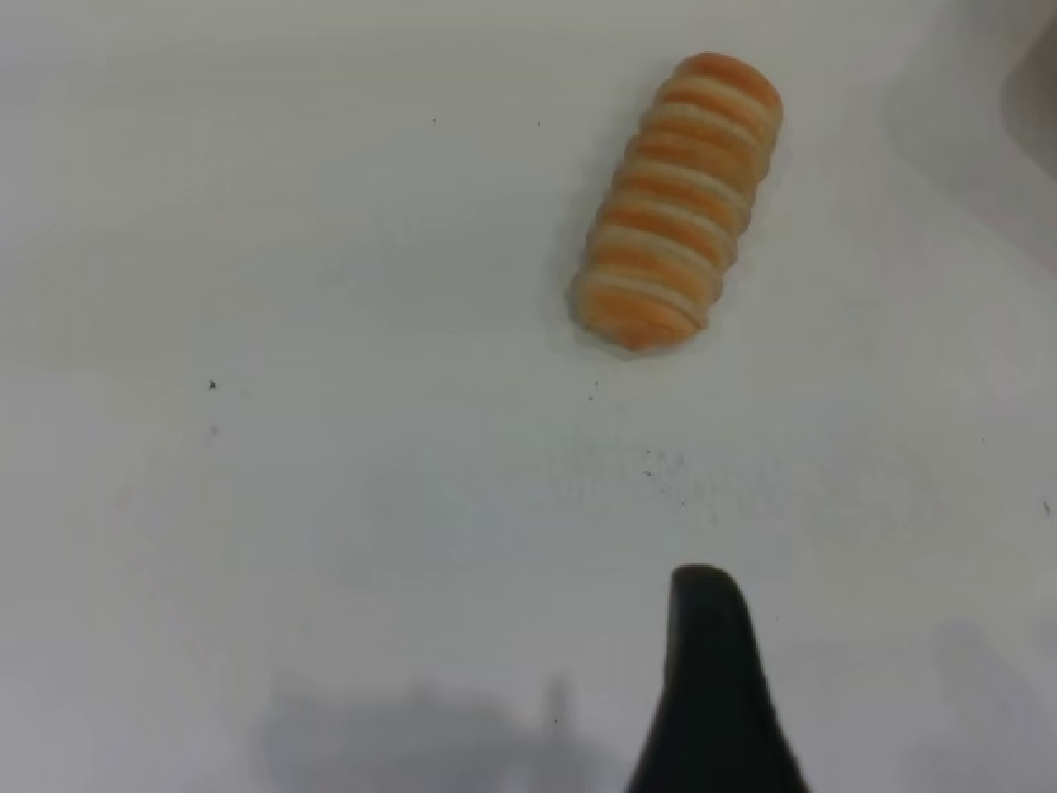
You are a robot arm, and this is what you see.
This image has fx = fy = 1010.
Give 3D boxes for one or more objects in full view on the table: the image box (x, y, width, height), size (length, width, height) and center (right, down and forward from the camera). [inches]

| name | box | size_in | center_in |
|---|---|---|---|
| orange striped bread roll | [575, 53, 208, 297] | [5.7, 2.4, 1.6] | [2.7, -3.4, 18.4] |

